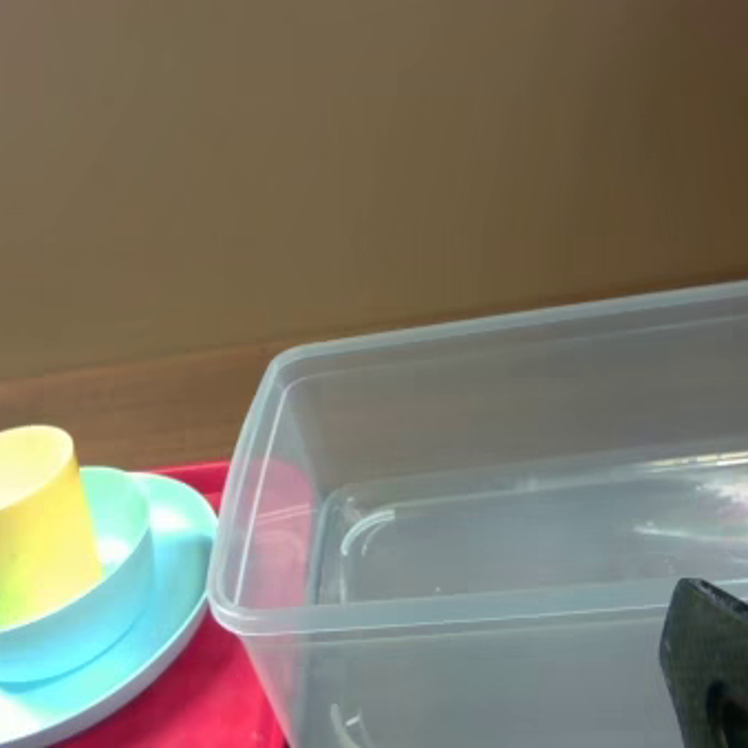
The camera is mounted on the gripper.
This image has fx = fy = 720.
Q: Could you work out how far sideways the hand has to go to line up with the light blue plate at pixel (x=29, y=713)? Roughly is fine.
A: 129 millimetres to the left.
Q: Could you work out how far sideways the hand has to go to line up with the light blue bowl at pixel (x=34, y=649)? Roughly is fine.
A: 127 millimetres to the left.
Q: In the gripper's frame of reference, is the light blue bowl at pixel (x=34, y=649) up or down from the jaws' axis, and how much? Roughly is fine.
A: 179 millimetres down.
